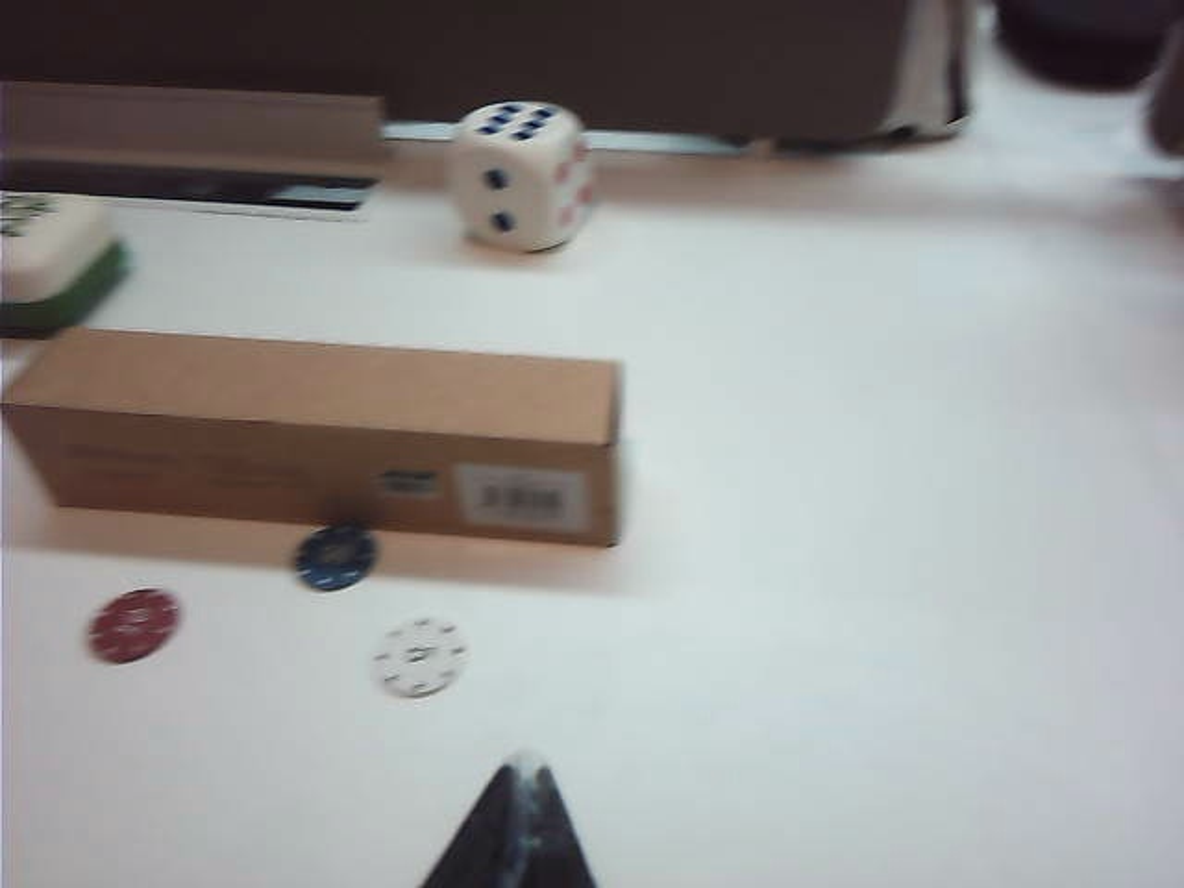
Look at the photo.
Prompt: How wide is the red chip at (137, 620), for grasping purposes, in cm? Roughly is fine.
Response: 4

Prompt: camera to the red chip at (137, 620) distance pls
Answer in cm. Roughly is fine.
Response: 38

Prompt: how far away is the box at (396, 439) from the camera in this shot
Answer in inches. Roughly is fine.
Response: 15

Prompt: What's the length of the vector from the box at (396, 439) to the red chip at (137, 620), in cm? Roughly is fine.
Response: 14

